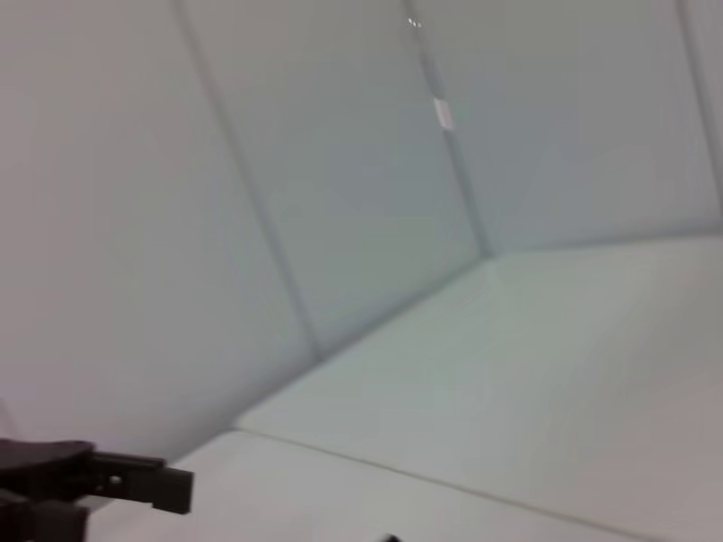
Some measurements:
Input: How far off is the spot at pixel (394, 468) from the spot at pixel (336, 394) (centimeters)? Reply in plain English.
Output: approx 21.3 centimetres
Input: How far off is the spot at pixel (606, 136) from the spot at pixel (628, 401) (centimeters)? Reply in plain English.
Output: approx 49.2 centimetres
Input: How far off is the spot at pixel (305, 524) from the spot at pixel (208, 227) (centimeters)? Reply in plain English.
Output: approx 44.1 centimetres
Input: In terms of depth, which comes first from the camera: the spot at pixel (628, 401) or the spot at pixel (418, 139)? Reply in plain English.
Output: Going with the spot at pixel (628, 401).
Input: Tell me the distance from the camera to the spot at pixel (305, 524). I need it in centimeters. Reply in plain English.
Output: Around 56.8 centimetres.
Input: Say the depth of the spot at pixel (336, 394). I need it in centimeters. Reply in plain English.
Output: 80.4 centimetres, roughly.
